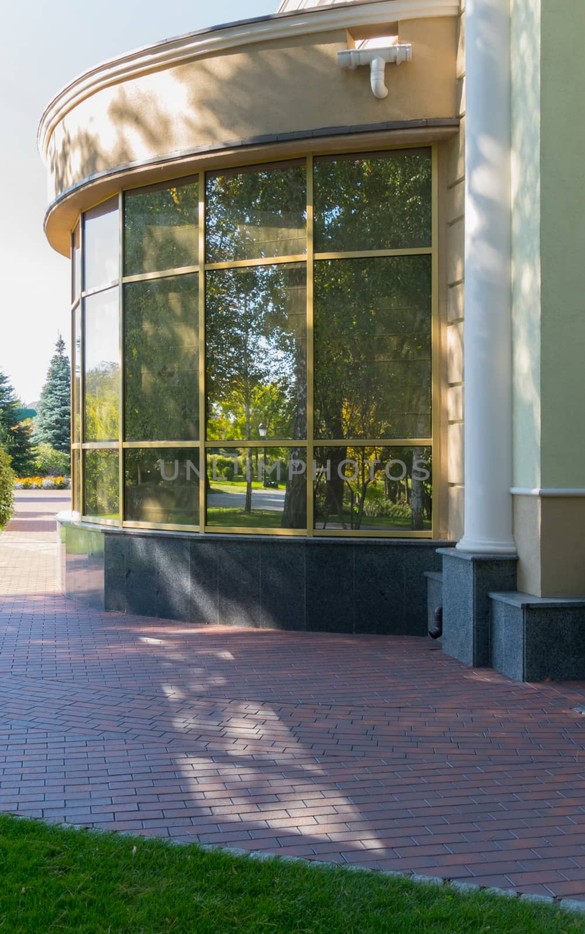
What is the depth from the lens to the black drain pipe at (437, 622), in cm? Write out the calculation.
Edge pixels: (442, 606), (432, 639)
Physical size across the line of sight ≈ 31.9 cm
Size in the image = √((442 − 432)² + (639 − 606)²) = 34 px
Focal length ≈ 870 px
Depth = focal length × physical size ÷ size in the image = 870 × 31.9 ÷ 34 = 816.3 cm
